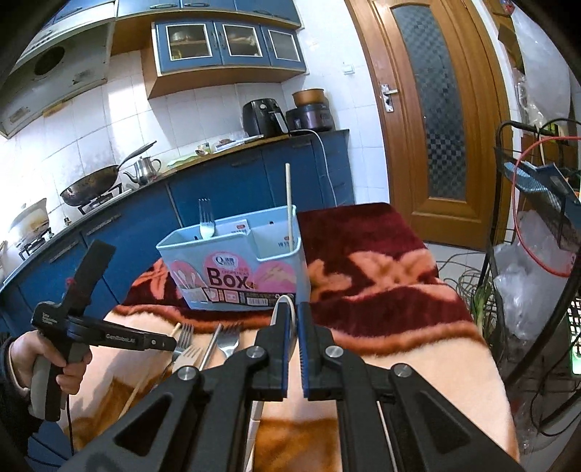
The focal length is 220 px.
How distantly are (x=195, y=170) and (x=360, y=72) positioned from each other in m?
1.225

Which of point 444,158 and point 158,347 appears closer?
point 158,347

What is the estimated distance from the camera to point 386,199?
1.464 m

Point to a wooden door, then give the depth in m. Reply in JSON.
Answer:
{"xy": [435, 127], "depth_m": 0.919}

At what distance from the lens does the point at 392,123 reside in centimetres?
106.2

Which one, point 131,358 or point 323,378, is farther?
point 131,358

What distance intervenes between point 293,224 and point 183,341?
0.662 ft

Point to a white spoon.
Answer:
(293, 332)

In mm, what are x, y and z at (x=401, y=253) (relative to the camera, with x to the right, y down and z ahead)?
(164, 2, 304)

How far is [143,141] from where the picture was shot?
3.105ft

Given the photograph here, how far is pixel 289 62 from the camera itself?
1.139 metres

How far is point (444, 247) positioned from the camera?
123.4 cm

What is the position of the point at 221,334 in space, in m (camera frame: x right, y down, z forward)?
(-0.078, 0.094, 0.231)

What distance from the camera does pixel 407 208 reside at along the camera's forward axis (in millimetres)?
1295

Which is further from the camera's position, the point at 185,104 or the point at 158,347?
the point at 185,104

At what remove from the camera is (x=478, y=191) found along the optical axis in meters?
0.922

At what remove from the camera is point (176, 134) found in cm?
107.4

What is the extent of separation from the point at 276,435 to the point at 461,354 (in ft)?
0.580

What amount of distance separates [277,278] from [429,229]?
136.2 cm
